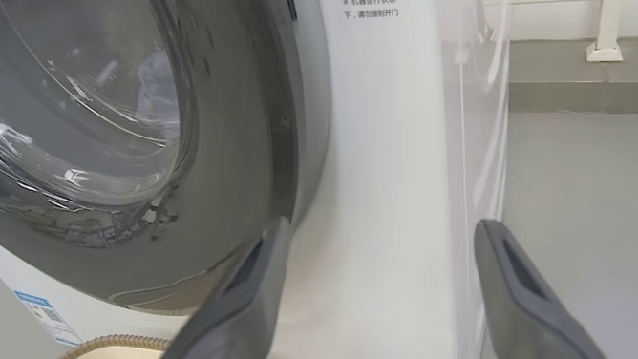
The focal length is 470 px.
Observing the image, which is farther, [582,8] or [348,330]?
[582,8]

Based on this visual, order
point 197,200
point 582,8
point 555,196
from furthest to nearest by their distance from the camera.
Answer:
point 582,8
point 555,196
point 197,200

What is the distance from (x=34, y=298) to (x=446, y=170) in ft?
1.88

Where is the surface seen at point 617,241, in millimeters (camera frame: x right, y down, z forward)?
(413, 87, 612)

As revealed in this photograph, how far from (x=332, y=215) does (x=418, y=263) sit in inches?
2.63

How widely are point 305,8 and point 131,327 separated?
451 millimetres

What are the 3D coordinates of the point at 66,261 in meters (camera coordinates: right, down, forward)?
(-0.215, 0.069, 0.426)

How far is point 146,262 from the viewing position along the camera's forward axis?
14.53 inches

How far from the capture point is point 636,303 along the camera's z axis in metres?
0.53

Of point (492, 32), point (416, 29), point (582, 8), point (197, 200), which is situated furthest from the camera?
point (582, 8)

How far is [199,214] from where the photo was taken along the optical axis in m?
0.31

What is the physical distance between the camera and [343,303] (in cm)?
37.5

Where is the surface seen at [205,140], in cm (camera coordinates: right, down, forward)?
(-6.3, -2.2, 27.0)

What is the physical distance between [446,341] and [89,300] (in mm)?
407

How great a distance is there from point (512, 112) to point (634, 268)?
1.379 ft

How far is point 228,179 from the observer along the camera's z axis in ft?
0.91

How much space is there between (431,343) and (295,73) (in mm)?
248

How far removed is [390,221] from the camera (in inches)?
11.89

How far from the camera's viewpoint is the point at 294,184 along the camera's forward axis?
256 mm

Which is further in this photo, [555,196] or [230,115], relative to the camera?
[555,196]

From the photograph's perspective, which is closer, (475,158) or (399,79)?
(399,79)

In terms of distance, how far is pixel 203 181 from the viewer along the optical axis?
0.29 metres

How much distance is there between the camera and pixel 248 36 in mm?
212
